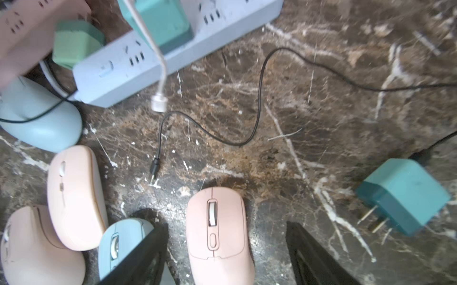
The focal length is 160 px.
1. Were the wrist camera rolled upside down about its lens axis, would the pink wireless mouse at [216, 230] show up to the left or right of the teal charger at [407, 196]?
right
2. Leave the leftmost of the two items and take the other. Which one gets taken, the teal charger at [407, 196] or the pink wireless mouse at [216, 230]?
the teal charger
